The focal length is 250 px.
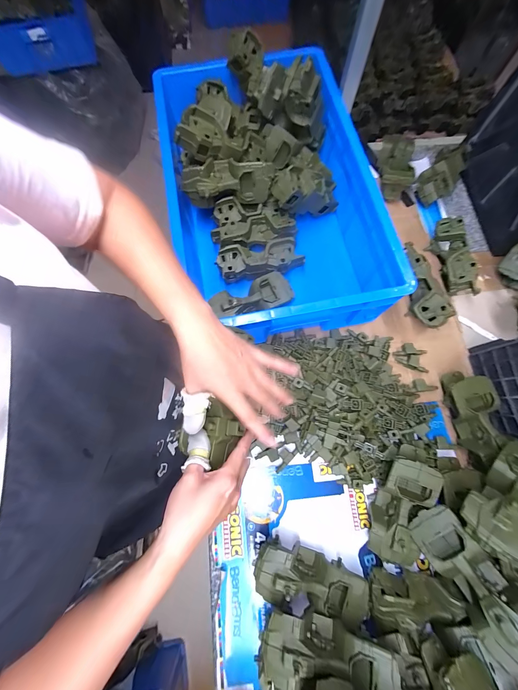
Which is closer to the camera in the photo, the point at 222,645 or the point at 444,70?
the point at 222,645

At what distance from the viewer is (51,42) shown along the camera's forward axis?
43.97 inches

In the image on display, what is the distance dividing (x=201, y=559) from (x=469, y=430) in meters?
1.51

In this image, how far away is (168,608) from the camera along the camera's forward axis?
1094mm

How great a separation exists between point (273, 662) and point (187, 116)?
2.880ft

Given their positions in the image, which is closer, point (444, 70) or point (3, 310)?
point (3, 310)

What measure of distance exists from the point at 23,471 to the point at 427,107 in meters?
1.99

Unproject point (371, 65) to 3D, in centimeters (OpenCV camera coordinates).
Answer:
(59.0, -146.6, 132.6)

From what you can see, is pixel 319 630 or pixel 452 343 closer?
pixel 319 630

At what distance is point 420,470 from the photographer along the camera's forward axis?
1.324 ft

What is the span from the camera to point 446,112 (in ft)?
4.21

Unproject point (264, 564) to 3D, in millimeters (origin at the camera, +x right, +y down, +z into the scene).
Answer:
(9, 349, 396)

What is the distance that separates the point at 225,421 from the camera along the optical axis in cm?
30.4

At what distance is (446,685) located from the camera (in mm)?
299

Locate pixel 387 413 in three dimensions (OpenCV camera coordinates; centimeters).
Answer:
(25.3, 13.5, 49.3)

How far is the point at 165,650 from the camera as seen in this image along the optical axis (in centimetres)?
93.3

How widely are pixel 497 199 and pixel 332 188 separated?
393 millimetres

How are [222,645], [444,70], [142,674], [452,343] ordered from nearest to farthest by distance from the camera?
[222,645]
[452,343]
[142,674]
[444,70]

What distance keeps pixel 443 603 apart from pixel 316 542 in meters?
0.20

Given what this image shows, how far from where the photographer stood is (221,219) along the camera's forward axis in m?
0.57

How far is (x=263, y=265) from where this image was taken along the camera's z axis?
0.54 m

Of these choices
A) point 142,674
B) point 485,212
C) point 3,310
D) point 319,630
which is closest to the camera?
point 3,310

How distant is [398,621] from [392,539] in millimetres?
105
